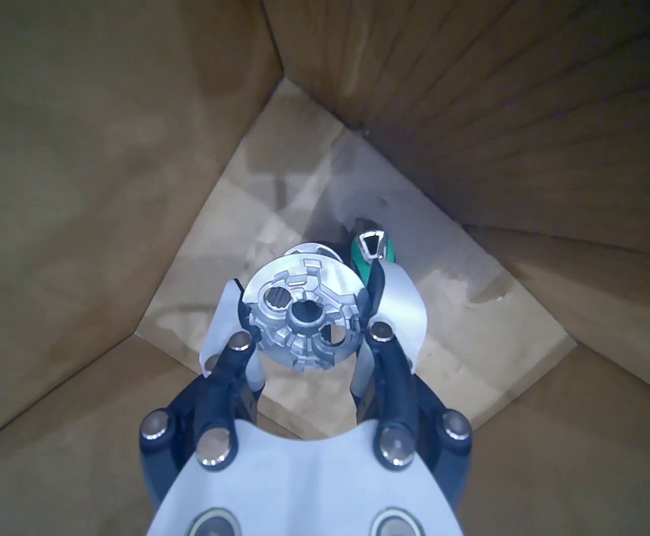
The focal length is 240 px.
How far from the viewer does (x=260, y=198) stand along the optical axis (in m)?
0.164

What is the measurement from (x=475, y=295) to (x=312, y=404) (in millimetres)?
157

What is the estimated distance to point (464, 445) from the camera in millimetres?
66

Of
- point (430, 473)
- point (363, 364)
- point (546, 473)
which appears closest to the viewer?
point (430, 473)

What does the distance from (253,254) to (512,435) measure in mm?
245

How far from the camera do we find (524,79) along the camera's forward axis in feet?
0.146

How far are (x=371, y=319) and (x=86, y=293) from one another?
12.8 cm

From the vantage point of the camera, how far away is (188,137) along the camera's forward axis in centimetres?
10.4

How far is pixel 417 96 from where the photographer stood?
0.241 ft

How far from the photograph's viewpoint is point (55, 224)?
0.070 m

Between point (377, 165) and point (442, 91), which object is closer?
point (442, 91)

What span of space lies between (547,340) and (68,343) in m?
0.311

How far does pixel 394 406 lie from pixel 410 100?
0.313 ft

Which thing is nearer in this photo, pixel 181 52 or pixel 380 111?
pixel 181 52

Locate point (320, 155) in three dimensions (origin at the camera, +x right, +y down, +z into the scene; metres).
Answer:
(0.000, -0.072, 0.153)

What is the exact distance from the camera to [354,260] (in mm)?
152

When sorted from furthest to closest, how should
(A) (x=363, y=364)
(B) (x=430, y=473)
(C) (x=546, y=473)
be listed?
(C) (x=546, y=473), (A) (x=363, y=364), (B) (x=430, y=473)

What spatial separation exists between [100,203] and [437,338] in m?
0.210

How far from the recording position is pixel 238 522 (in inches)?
1.87

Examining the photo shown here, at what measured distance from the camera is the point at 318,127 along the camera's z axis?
0.149m

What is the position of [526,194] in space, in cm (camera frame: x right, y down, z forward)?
(6.7, -2.5, 7.7)

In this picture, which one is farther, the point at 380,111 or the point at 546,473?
the point at 546,473

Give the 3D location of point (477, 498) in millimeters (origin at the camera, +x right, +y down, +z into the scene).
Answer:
(120, 176, 176)
